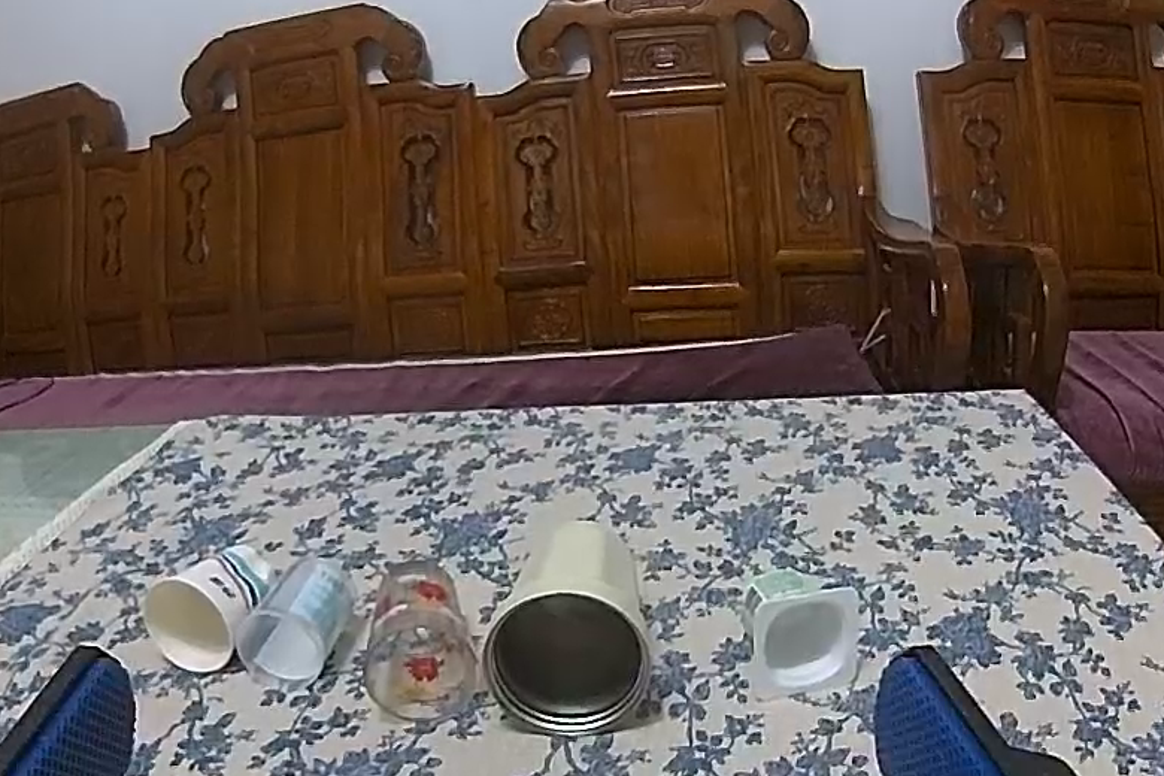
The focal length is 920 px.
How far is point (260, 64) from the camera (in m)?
1.708
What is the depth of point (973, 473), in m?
0.730
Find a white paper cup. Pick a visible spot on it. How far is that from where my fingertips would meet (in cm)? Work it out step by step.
Where the fingertips would meet: pixel (511, 656), depth ≈ 12.9 cm
White paper cup: pixel (197, 606), depth ≈ 57.2 cm
Ahead = object depth − fingertip depth = 57.2 − 12.9 = 44.3 cm
Right of the fingertips ≈ -20.3 cm
Down from the fingertips ≈ 9.8 cm
Distance = √(ahead² + right² + down²) = √(44.3² + (-20.3)² + 9.8²) = 49.7 cm
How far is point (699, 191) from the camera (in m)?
1.558
